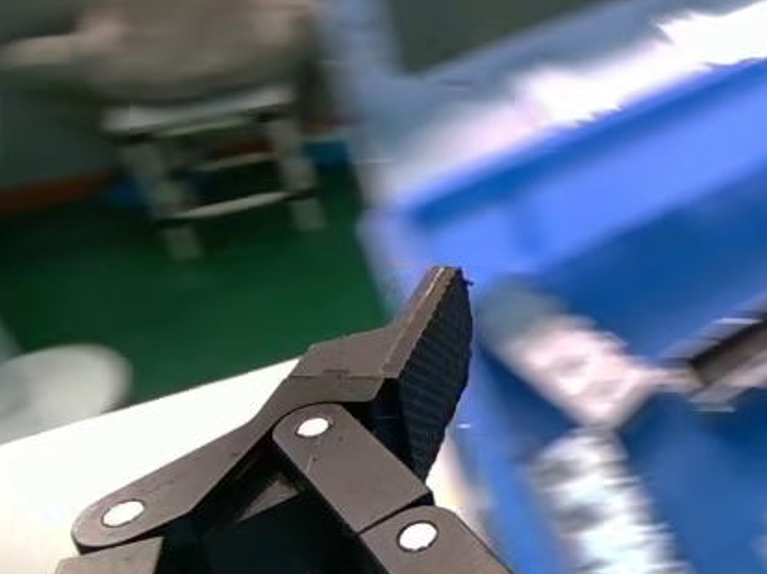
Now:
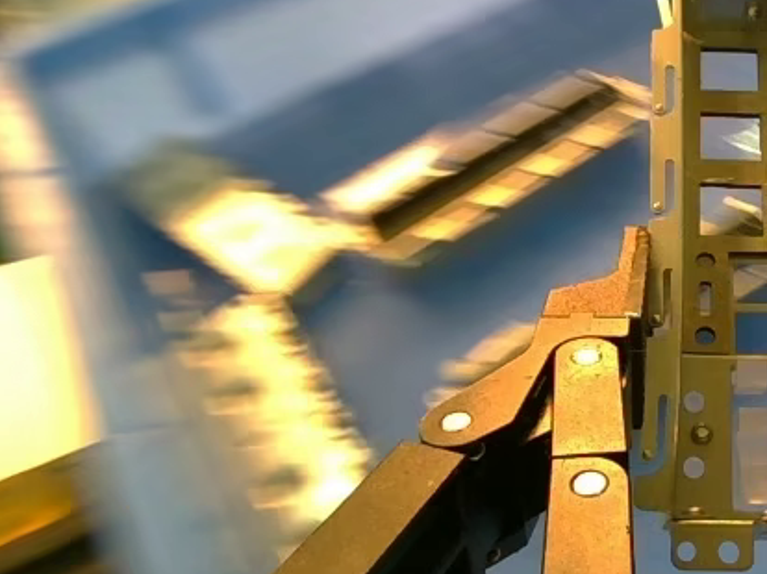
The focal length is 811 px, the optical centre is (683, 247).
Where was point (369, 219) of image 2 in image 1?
[685, 362]
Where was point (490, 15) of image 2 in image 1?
out of view
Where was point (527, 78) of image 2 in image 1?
out of view
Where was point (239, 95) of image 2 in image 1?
[558, 238]
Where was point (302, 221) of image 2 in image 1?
[624, 359]
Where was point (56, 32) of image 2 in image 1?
[433, 190]
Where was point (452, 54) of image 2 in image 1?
[737, 204]
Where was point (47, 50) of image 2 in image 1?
[426, 205]
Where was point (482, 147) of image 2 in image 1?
out of view
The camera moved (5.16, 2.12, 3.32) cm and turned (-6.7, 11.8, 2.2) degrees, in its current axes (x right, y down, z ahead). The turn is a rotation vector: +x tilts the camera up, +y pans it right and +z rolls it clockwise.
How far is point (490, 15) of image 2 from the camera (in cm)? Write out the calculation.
In image 1: out of view, so can't triangulate
Depth ~ 41.9 cm
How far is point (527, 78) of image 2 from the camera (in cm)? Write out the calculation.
In image 1: out of view, so can't triangulate
Depth ~ 38.7 cm
